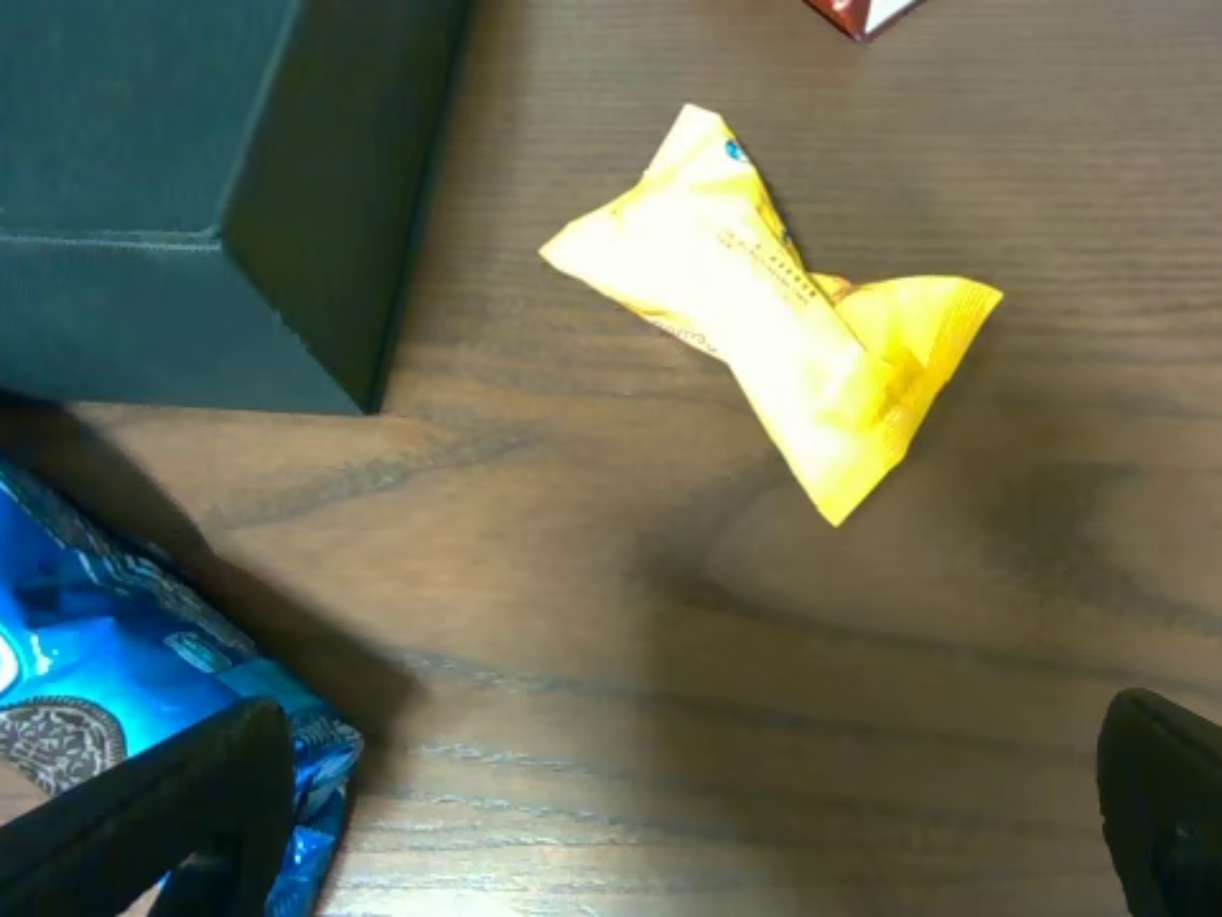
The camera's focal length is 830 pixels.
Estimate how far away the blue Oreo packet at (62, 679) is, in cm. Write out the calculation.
Real size ≈ 4.9 cm
Edge pixels: (7, 755), (151, 561)
Apparent size = √((151 − 7)² + (755 − 561)²) = 242 px
Distance = focal length × real size ÷ apparent size = 830 × 4.9 ÷ 242 = 16.8 cm
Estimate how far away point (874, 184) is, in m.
0.25
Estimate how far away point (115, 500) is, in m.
0.22
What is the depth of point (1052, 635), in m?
0.20
